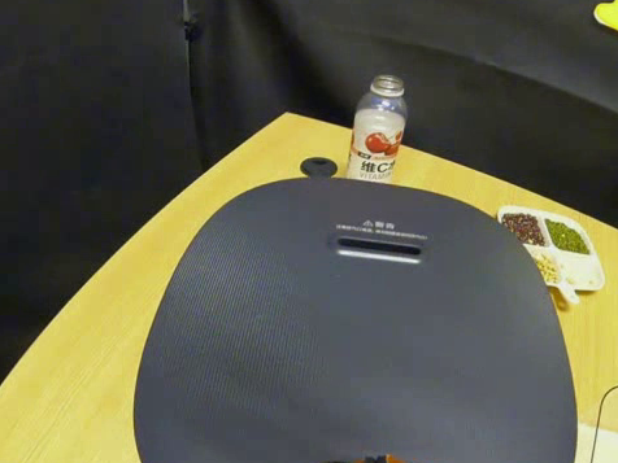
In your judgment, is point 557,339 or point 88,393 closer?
point 557,339

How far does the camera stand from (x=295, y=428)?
13.8 centimetres

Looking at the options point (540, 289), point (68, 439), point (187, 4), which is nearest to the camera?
point (540, 289)

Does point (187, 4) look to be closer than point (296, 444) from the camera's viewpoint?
No

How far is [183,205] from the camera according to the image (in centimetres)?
53.1

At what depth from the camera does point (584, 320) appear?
393mm

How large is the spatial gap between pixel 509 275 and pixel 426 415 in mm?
102

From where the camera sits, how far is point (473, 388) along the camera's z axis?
5.93 inches

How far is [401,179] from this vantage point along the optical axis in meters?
0.586

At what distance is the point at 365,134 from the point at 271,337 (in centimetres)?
35.0

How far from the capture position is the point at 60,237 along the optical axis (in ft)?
2.531

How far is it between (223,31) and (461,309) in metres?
0.793

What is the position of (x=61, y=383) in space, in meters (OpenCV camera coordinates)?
(-0.252, 0.152, 0.329)

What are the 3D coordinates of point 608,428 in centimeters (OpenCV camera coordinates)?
(28.7, 21.4, 28.1)

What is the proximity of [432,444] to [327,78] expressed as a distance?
0.709 metres

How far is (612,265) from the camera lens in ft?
1.571

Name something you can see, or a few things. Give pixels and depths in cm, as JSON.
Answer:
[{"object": "rice cooker", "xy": [356, 336], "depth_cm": 17.0}, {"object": "worktop", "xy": [81, 427], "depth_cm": 29.6}]

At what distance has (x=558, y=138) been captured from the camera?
598mm
